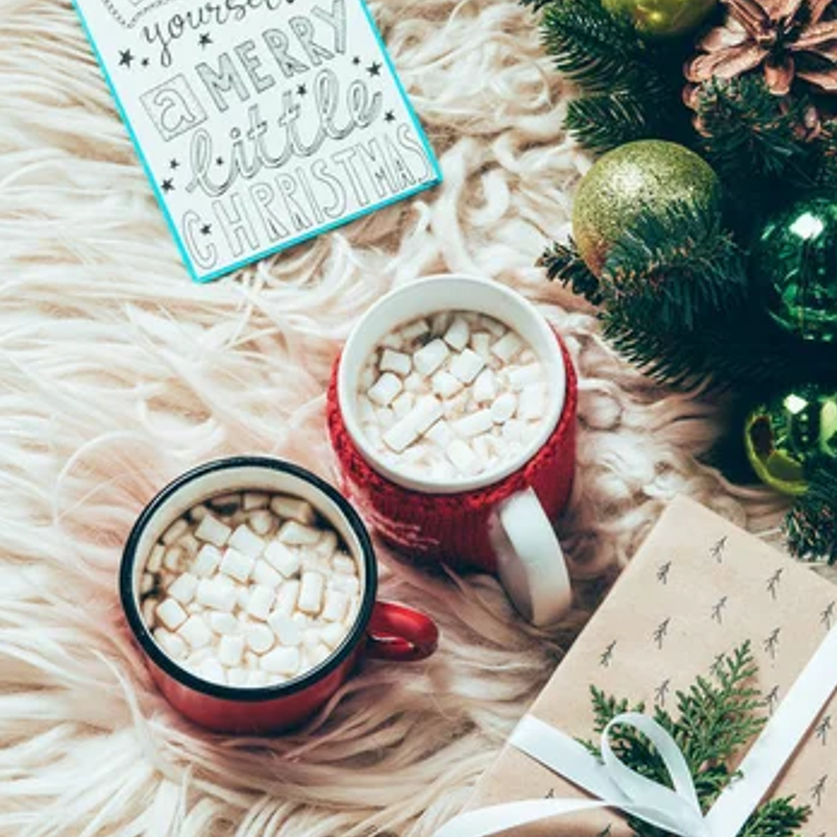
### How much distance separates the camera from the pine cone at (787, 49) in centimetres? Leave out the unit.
87.4

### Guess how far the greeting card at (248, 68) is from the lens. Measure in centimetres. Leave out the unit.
98.3

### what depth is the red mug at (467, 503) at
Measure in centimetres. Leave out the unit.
86.8

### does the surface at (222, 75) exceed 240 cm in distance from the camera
No.

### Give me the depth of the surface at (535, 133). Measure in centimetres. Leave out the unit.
97.1

